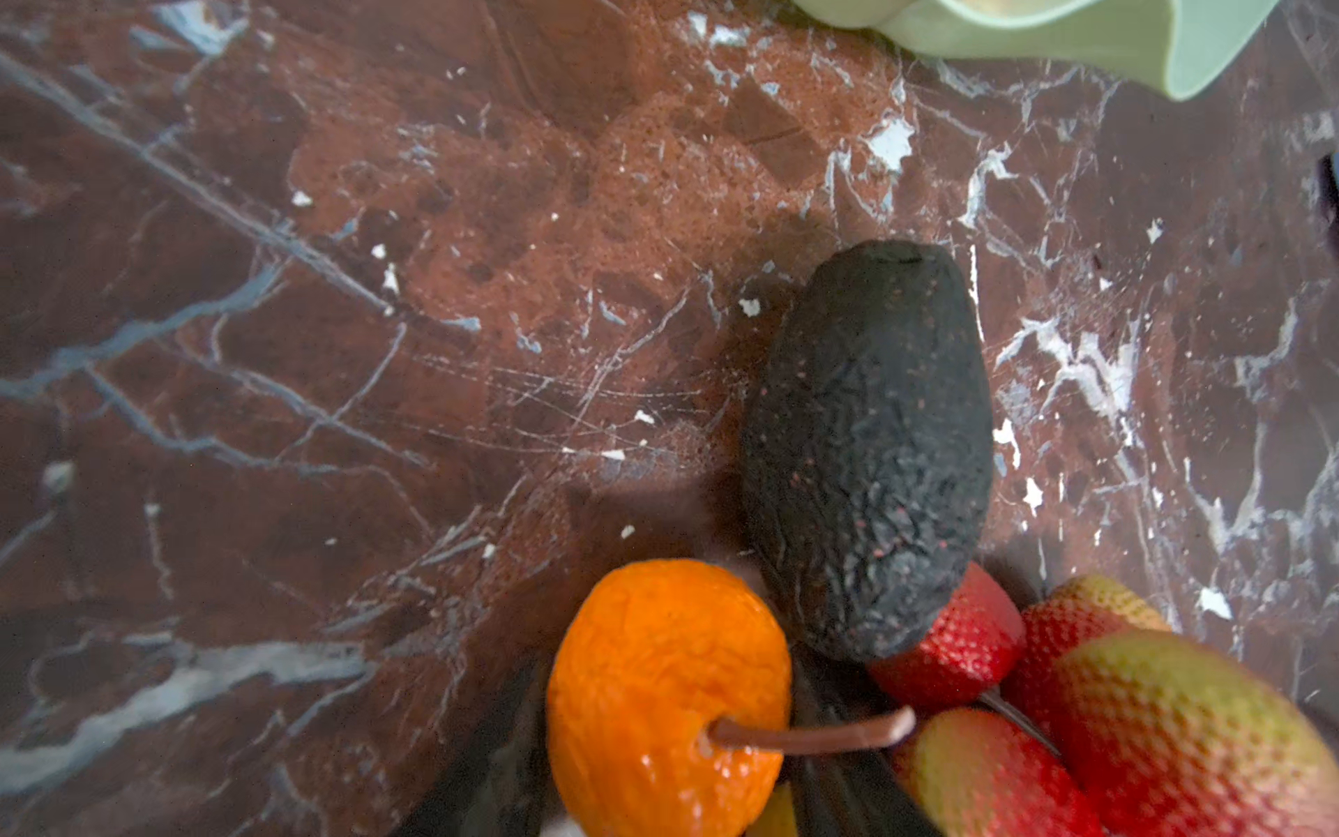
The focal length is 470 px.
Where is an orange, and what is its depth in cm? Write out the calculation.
Position in the image: (671, 655)
Edge pixels: (547, 698), (789, 698)
Apparent size = 789 - 547 = 242 px
True size ≈ 4.2 cm
Distance from the camera = focal length · true size / apparent size = 470 · 4.2 / 242 = 8.2 cm
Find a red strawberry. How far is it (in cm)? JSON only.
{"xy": [969, 649], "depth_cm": 10.4}
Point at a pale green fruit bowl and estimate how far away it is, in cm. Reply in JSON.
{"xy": [1169, 44], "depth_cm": 9.2}
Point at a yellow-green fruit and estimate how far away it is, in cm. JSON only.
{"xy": [1192, 751], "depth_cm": 7.5}
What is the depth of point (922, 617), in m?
0.09
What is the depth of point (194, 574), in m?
0.08
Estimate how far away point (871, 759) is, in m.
0.07
